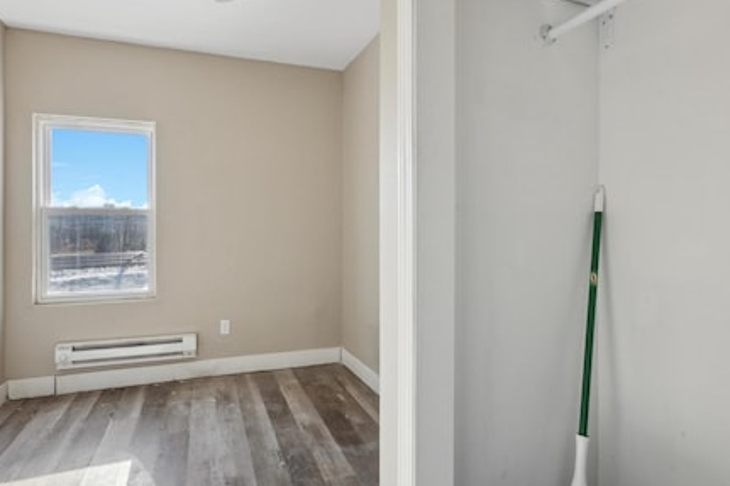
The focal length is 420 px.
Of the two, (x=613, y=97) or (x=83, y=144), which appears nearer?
(x=613, y=97)

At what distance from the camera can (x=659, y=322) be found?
126 cm

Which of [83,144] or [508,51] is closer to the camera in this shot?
[508,51]

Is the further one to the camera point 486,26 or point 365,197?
point 365,197

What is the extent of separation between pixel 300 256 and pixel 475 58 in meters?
2.67

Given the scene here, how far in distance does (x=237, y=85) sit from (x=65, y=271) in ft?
6.40

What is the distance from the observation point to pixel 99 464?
6.87 ft

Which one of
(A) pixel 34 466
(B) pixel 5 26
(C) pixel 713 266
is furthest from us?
(B) pixel 5 26

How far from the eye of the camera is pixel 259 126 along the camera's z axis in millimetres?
3470

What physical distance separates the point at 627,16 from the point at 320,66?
2723 mm

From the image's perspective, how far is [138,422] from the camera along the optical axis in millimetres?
2553

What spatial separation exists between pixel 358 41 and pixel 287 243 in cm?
170

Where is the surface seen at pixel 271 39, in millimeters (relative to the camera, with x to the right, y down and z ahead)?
(-708, -1527, 3088)

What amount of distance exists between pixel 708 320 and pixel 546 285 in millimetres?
392

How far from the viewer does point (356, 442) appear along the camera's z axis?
93.8 inches

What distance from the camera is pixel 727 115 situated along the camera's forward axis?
43.3 inches

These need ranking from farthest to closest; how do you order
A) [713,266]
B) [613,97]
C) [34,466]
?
[34,466], [613,97], [713,266]

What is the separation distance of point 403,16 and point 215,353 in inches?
120

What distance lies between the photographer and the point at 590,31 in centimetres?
136

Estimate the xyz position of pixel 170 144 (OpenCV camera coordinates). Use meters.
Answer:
(-1.54, -0.78, 3.21)

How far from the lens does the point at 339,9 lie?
2691mm

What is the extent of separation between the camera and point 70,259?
3.03 metres

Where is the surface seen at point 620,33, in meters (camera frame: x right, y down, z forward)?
(0.78, -0.65, 1.33)
